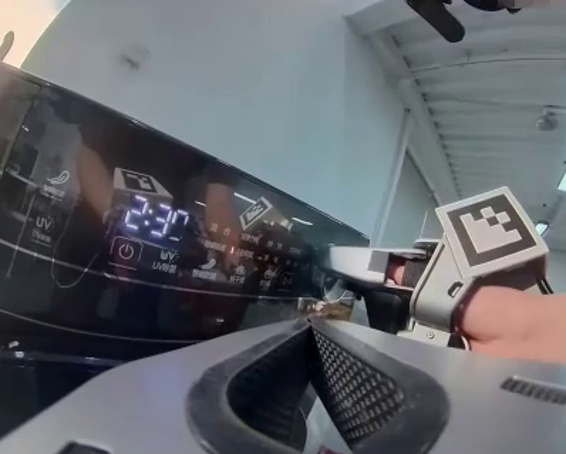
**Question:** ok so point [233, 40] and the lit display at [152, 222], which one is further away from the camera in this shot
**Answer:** Point [233, 40].

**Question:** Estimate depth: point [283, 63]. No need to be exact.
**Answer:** About 958 millimeters.

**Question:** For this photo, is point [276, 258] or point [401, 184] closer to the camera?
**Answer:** Point [276, 258].

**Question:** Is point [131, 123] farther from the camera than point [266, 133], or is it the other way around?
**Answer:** Point [266, 133].

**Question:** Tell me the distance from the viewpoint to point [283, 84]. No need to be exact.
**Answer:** About 992 millimeters.

